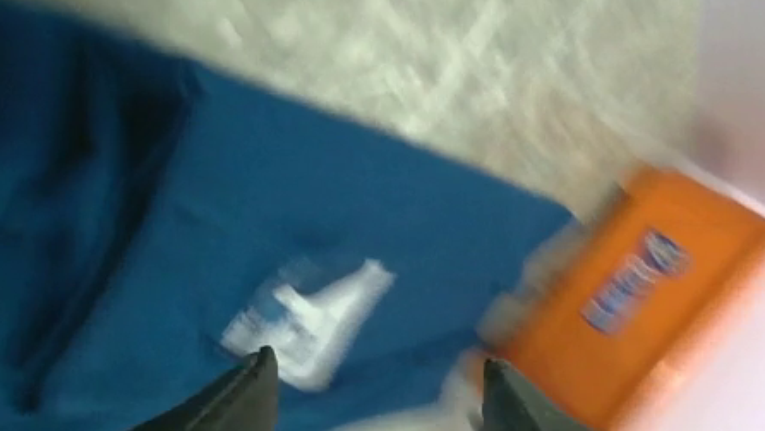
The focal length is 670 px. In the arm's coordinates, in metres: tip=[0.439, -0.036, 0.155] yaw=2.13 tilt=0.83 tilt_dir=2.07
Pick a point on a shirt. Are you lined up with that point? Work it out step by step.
Shirt: at (67, 253)
Going straight down, the gripper lands at: (99, 135)
Error right in the picture: about -0.022 m
Error up in the picture: about -0.049 m
Picture right, in the arm's axes = (cos(yaw), sin(yaw)) = (cos(2.13), sin(2.13)) = (-0.531, 0.848)
Picture up, in the arm's axes = (-sin(yaw), cos(yaw)) = (-0.848, -0.531)
Move = error right * picture right + error up * picture up = -0.022 * (-0.531, 0.848) + (-0.049) * (-0.848, -0.531) = (0.053, 0.007) m
New position = tip + move = (0.439, -0.036) + (0.053, 0.007) = (0.492, -0.029) m
Length of the move = sqrt(0.053^2 + 0.007^2) = 0.053 m
Lined up (within 0.02 m)? 0.053 >= 0.02, so no
